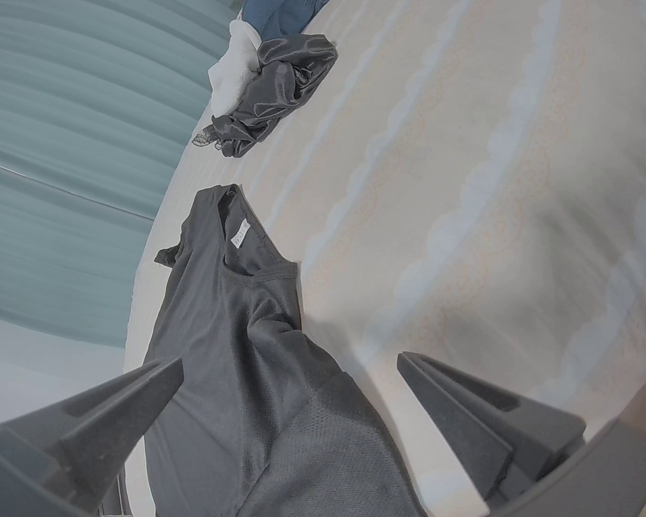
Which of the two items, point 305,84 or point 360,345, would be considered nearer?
point 360,345

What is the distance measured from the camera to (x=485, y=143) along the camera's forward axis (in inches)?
4.01

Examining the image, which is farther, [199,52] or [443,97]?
[199,52]

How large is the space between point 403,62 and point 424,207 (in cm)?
13.0

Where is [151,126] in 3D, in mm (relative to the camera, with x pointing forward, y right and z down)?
(1086, -1052, -824)

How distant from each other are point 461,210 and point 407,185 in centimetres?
3.6

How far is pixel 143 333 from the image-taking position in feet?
1.93

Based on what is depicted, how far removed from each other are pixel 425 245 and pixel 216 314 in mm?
231

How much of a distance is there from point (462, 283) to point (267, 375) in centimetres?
13.9

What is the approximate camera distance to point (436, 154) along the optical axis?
12.1 cm

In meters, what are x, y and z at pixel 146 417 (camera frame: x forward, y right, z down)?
(0.055, -0.055, 0.054)

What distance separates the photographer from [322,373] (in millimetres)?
115

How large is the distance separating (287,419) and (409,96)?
0.740 feet

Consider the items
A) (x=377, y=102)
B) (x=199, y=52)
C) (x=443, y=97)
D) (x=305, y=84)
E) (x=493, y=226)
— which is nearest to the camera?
(x=493, y=226)

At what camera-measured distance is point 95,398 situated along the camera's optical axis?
0.04 meters

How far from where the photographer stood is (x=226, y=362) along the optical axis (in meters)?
0.20

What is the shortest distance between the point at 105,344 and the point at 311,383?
2.94 m

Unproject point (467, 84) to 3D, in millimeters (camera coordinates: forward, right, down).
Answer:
(111, 92, -101)

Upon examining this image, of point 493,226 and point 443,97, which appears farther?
point 443,97

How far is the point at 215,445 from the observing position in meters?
0.18

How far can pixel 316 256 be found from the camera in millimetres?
169

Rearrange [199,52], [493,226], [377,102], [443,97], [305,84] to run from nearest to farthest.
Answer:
[493,226] → [443,97] → [377,102] → [305,84] → [199,52]

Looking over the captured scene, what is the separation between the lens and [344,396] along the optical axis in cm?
10.7
